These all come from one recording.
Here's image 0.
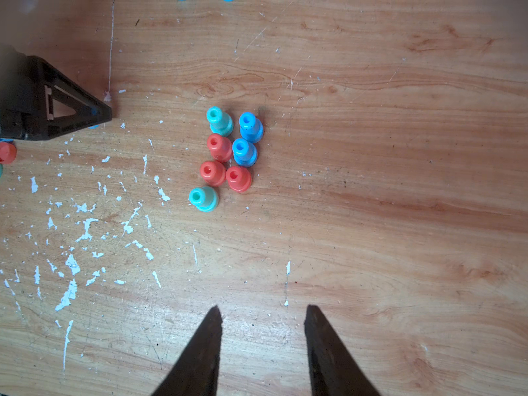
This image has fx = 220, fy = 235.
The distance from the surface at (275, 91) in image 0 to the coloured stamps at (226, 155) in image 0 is 0.093 m.
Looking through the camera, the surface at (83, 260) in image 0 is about 0.266 m away.
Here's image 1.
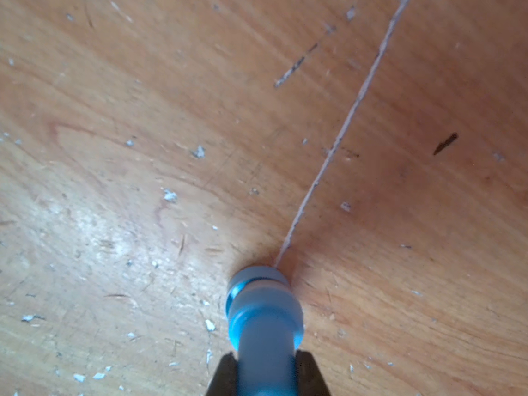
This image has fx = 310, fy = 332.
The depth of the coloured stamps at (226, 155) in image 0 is 0.241 m.
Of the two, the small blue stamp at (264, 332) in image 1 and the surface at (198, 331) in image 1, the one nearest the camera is the small blue stamp at (264, 332) in image 1.
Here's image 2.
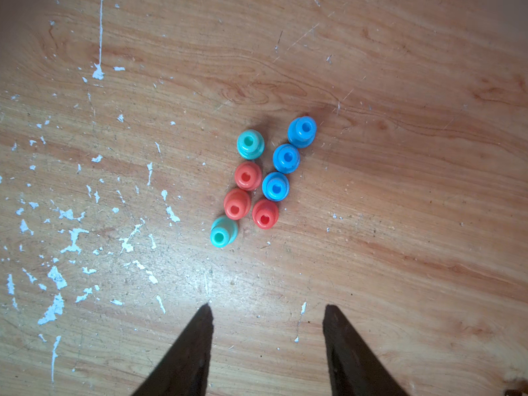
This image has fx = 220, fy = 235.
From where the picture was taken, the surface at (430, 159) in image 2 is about 0.219 m away.
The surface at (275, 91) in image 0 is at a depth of 0.258 m.
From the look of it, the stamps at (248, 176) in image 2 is 0.191 m from the camera.
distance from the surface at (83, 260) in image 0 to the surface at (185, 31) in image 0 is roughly 0.291 m
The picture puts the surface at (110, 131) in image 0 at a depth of 0.277 m.
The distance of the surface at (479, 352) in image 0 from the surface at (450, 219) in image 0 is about 0.118 m.
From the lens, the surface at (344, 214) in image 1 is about 0.115 m away.
